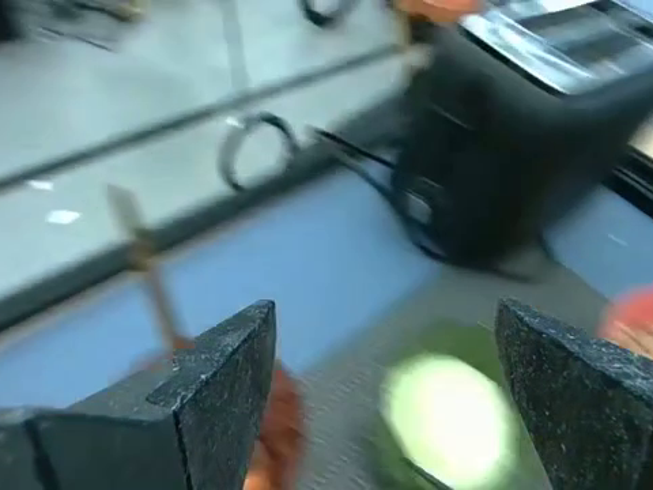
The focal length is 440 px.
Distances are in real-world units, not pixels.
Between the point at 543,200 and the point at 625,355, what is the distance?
29.0 cm

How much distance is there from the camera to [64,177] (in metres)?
1.519

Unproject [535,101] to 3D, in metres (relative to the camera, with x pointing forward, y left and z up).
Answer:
(0.271, -0.132, 0.091)

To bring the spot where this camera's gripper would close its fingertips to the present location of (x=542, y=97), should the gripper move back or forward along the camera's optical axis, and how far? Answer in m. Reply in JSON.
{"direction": "forward", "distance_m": 0.162}

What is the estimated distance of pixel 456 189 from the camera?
0.342 m

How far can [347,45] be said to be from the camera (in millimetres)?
2260

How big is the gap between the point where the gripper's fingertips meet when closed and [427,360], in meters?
0.164

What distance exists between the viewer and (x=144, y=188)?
1.526 meters

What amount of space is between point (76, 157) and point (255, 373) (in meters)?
1.750

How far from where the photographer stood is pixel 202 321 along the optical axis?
343mm

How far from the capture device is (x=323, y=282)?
0.376 meters

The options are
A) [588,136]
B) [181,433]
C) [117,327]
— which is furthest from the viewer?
[117,327]

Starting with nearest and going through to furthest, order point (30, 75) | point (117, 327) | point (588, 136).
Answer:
point (588, 136)
point (117, 327)
point (30, 75)

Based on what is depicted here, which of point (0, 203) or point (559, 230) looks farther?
point (0, 203)

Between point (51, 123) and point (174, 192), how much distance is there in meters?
0.581

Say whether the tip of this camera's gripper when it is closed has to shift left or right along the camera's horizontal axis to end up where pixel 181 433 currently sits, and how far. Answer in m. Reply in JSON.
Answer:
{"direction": "left", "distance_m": 0.036}

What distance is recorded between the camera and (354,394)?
31.9 cm

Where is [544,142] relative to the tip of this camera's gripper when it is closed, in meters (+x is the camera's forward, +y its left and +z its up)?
(0.170, -0.126, 0.087)

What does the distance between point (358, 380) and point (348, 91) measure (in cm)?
186.0

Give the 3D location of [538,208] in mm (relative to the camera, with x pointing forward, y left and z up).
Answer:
(340, -168, 29)

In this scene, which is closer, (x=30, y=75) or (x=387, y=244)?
(x=387, y=244)

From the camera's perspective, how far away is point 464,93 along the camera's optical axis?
29.8cm

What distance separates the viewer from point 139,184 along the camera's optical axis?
153.6 centimetres

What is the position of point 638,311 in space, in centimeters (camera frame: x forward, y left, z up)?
(31.5, -23.4, -4.9)

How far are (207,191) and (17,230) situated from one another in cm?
57.3
